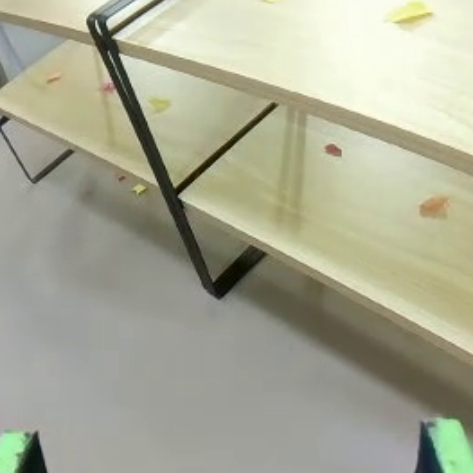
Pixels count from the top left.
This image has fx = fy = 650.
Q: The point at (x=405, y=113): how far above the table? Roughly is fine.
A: 34 cm.
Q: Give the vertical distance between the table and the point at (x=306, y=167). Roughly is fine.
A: 16 cm.
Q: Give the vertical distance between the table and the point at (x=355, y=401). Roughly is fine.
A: 0 cm.
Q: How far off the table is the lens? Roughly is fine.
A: 56 cm.
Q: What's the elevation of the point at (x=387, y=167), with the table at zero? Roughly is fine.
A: 16 cm.
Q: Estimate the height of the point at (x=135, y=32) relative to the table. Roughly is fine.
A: 34 cm.
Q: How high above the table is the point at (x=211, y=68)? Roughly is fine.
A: 33 cm.
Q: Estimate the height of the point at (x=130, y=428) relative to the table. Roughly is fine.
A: 0 cm.
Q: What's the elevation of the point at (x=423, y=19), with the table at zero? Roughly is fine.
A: 34 cm.
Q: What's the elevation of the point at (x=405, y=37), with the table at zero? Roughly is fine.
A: 34 cm.
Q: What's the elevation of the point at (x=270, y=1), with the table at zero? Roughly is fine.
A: 34 cm.
